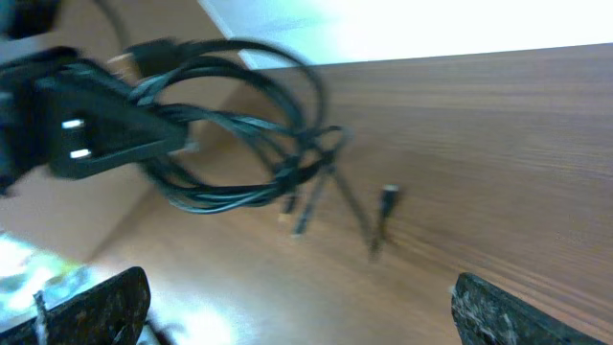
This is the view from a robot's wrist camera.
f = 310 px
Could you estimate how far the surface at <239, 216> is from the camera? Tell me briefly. About 65.3 centimeters.
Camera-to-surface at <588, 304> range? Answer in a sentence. Its depth is about 29.8 centimeters.
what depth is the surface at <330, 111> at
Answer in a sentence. The camera is 72.2 centimeters from the surface at <330, 111>.
